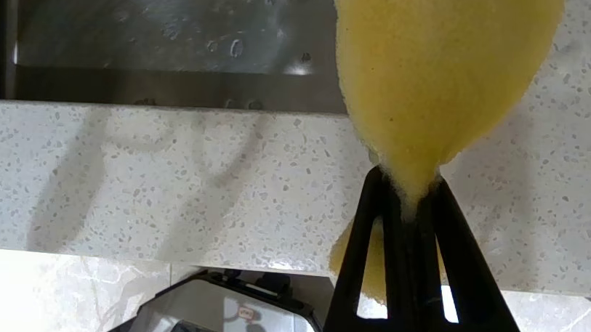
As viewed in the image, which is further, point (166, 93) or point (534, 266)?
point (166, 93)

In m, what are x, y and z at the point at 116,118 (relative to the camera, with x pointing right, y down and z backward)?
(-0.113, -0.030, -0.321)

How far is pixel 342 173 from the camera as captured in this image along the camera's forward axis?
0.283m

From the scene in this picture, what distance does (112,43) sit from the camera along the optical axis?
566 mm

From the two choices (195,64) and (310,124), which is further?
(195,64)

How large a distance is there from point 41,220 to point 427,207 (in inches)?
11.88

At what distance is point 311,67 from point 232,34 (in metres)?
0.095

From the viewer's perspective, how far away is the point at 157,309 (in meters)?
1.000

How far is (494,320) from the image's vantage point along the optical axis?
8.0cm

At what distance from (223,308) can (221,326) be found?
0.126 ft

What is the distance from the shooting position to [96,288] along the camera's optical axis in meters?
1.257

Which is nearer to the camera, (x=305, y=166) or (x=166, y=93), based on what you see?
(x=305, y=166)

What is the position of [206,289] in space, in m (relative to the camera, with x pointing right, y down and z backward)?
(-0.181, 0.255, -0.974)

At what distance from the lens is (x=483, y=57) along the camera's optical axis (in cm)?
10.0

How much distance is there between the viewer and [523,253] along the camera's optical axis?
253 millimetres

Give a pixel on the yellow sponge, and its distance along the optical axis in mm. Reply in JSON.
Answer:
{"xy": [438, 45], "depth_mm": 100}

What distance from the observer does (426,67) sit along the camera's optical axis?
0.330 ft

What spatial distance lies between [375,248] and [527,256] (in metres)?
0.185
